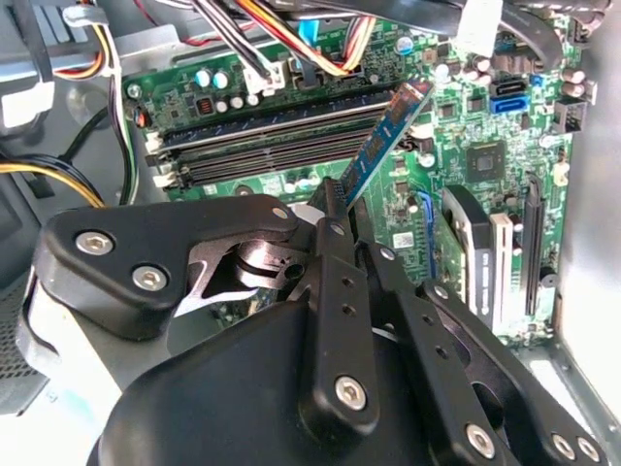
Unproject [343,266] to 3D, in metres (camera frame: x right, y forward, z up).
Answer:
(0.009, 0.102, -0.010)

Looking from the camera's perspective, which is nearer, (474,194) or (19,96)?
(19,96)

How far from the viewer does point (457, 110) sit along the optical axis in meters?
0.212

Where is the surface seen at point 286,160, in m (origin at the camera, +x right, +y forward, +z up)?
(-0.013, 0.227, 0.041)

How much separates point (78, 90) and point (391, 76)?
7.29 inches

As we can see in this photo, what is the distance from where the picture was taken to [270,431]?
0.061 meters

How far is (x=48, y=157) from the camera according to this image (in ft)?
0.654

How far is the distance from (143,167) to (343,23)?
0.152 m

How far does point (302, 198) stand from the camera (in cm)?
24.4

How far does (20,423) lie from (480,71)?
0.824 feet

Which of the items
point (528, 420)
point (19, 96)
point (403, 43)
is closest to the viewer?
point (528, 420)

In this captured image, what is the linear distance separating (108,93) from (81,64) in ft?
0.171

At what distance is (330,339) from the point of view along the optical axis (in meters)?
0.075

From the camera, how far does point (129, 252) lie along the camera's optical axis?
76mm

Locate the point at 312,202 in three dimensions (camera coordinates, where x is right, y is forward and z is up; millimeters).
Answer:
(2, 162, 12)

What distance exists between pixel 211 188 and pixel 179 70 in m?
0.071

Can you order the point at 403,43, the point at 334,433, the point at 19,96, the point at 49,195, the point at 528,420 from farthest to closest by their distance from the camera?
the point at 49,195 → the point at 403,43 → the point at 19,96 → the point at 528,420 → the point at 334,433

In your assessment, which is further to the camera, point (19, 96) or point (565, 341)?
point (565, 341)

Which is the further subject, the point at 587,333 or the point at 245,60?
the point at 587,333

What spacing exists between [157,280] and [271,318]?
0.025m

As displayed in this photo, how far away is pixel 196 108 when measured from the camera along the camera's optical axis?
0.698 feet

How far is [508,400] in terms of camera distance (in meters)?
0.093

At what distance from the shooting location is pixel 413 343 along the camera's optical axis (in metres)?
0.087
